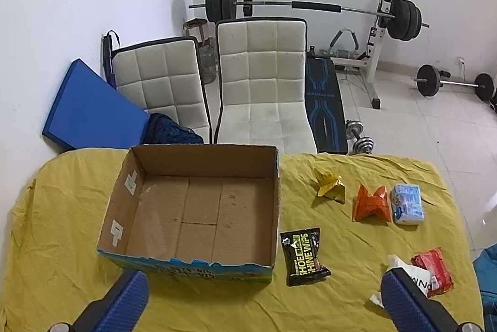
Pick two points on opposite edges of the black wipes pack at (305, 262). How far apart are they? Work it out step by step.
Physical span ≈ 11.6 cm
Endpoints: (301, 229), (309, 284)
Span in the image = √((309 − 301)² + (284 − 229)²) = 56 px
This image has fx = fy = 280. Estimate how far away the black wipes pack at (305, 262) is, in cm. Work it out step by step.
Distance = focal length × physical span ÷ span in the image = 280 × 11.6 ÷ 56 = 58.0 cm
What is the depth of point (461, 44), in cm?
194.6
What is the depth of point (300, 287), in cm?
53.2
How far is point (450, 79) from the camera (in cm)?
227.8
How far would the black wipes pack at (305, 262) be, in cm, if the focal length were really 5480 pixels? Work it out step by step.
Distance = focal length × physical span ÷ span in the image = 5480 × 11.6 ÷ 56 = 1135.1 cm
